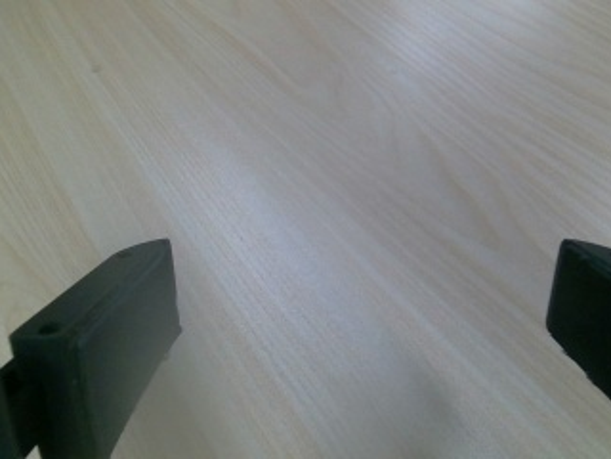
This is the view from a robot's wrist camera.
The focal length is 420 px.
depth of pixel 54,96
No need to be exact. 216 mm
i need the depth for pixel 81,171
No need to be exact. 192 mm
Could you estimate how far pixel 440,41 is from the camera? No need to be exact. 239 mm
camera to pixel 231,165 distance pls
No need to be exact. 193 mm
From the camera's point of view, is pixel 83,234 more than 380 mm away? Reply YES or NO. NO
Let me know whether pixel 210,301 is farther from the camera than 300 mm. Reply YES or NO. NO
